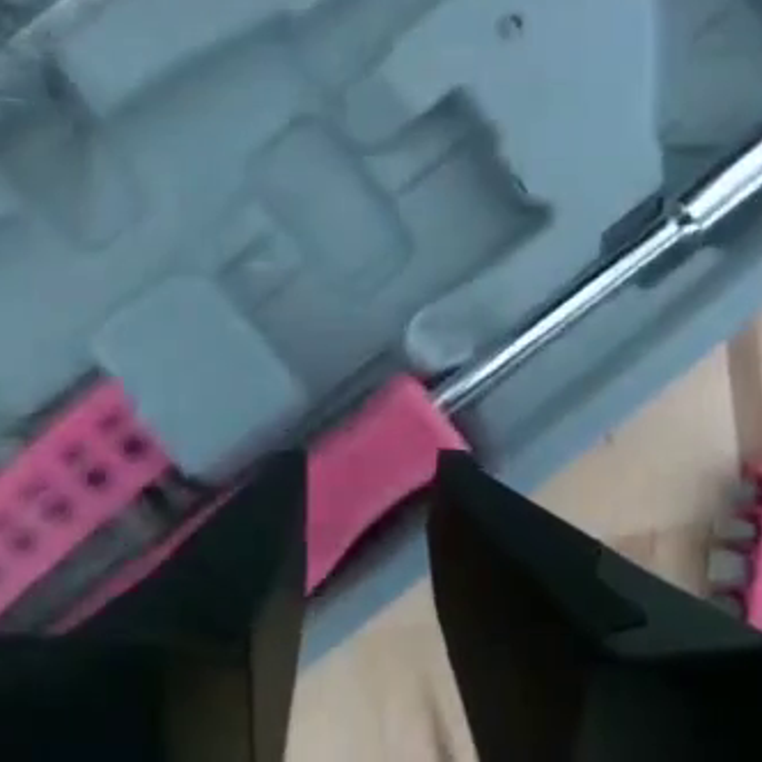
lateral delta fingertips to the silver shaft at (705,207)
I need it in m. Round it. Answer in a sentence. Taken left-right from the claw, the silver shaft at (705,207) is located 0.06 m to the right.
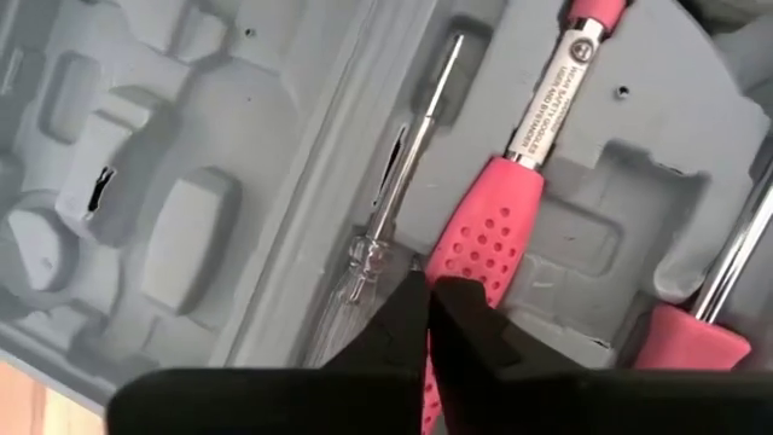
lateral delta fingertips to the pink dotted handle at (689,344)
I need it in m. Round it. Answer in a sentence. Taken left-right from the claw, the pink dotted handle at (689,344) is located 0.06 m to the right.
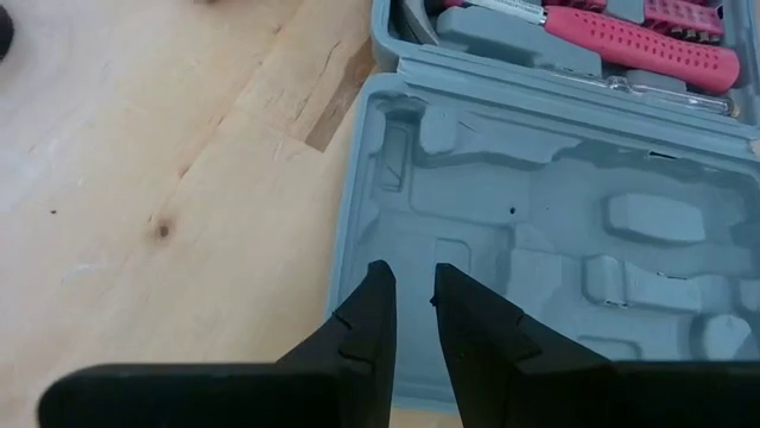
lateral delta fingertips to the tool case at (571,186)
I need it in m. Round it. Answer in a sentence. Taken left-right from the claw, the tool case at (571,186) is located 0.08 m to the right.
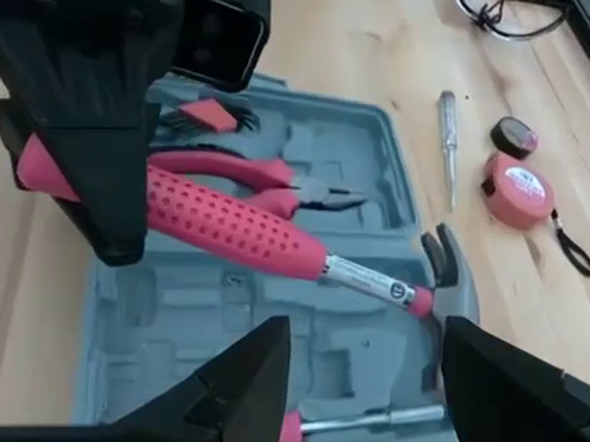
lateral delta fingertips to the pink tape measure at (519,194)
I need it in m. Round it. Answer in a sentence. Taken left-right from the claw, the pink tape measure at (519,194) is located 0.15 m to the right.
